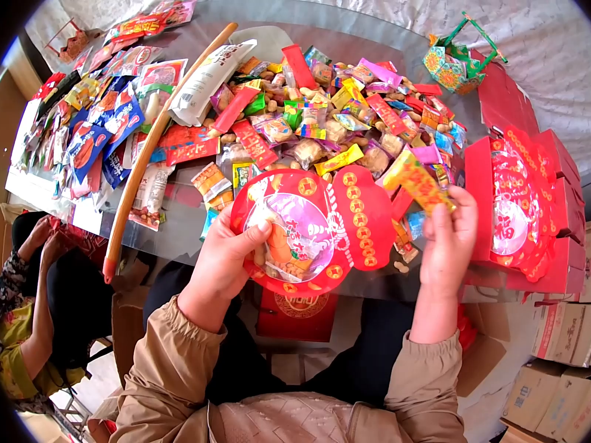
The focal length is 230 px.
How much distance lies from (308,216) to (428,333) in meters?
0.23

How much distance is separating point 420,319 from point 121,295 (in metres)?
0.75

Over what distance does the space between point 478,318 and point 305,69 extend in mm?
1022

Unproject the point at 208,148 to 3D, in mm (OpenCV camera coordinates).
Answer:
(-146, -121, 347)

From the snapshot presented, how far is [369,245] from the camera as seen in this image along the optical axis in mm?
233

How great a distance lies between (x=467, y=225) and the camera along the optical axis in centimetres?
22.4

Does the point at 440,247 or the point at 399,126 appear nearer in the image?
the point at 440,247

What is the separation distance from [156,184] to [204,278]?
20.9 cm

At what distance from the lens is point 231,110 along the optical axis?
34.4cm

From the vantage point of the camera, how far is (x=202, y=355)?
0.25 meters

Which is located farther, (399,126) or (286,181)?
(399,126)

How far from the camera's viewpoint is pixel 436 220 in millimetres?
227

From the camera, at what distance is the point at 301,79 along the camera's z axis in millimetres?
369

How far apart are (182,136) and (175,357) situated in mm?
362

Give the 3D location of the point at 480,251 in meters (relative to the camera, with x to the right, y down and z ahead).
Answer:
(0.324, 0.051, 0.302)

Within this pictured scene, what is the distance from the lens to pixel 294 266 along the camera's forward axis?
26.6 cm

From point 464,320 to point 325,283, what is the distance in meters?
0.80

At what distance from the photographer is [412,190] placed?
8.82 inches

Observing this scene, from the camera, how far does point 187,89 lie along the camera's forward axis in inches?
11.99

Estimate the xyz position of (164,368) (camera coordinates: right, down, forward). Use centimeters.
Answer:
(-18.2, 19.7, 22.4)
